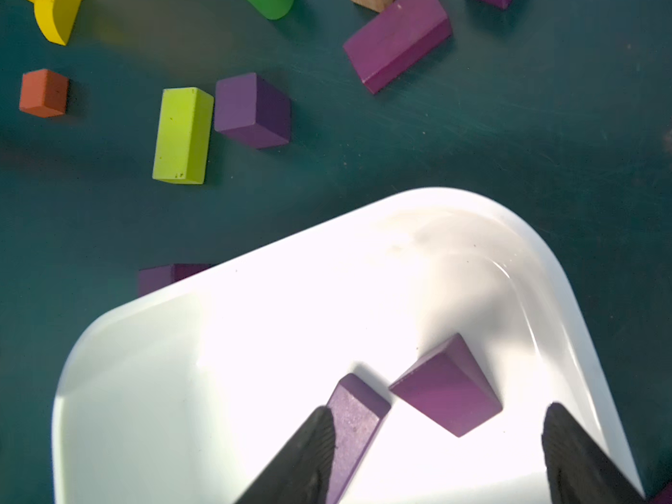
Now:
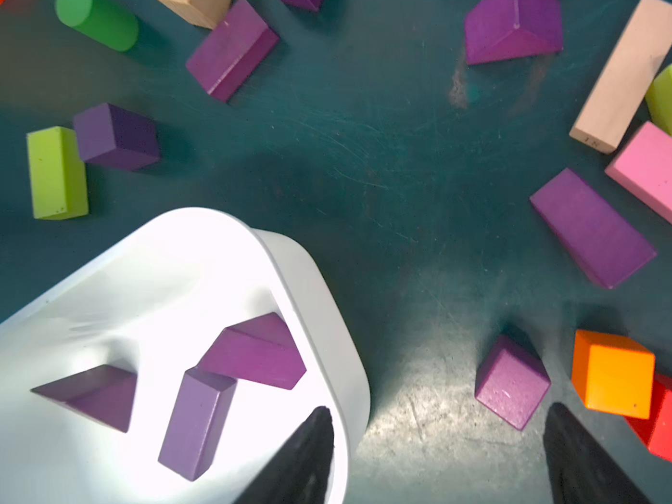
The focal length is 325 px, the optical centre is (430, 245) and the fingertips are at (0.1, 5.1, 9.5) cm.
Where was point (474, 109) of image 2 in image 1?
out of view
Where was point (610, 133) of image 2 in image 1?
out of view
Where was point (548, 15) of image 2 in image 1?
out of view
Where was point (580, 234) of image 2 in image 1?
out of view
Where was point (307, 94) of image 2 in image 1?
[472, 102]
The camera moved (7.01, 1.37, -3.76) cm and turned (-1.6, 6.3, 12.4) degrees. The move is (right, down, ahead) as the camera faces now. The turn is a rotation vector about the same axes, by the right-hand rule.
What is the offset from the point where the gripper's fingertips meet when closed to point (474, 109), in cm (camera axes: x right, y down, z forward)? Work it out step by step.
Same point in image 1: out of view, so can't triangulate
Depth by eye: about 20.1 cm
Right of the camera: about 2.7 cm
Down from the camera: about -7.8 cm
Offset = (right, down, depth) - fingertips = (2.7, -7.8, 20.1) - (0.1, 5.1, 9.5) = (2.6, -12.9, 10.6) cm
Between the fingers? no
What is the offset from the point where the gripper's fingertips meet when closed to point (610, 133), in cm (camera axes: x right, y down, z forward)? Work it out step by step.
Same point in image 1: out of view, so can't triangulate
Depth by eye: about 17.4 cm
Right of the camera: about 9.6 cm
Down from the camera: about -5.6 cm
Offset = (right, down, depth) - fingertips = (9.6, -5.6, 17.4) - (0.1, 5.1, 9.5) = (9.5, -10.7, 7.9) cm
Between the fingers? no
